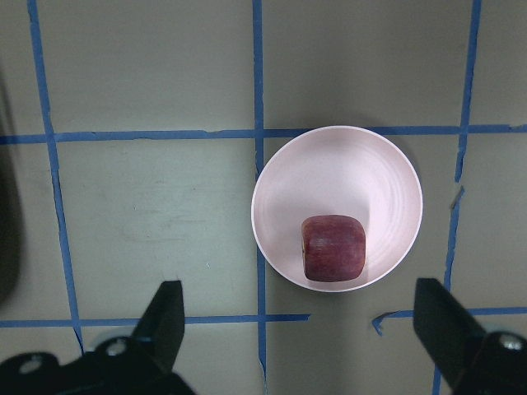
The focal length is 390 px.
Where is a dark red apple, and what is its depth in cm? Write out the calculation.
Pixel: (333, 239)
Edge pixels: (333, 215), (333, 281)
Apparent size = 281 - 215 = 66 px
True size ~ 7.1 cm
Depth = focal length * true size / apparent size = 390 * 7.1 / 66 = 42.0 cm
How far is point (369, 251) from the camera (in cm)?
47.4
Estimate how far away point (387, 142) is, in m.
0.421
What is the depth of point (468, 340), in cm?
10.7
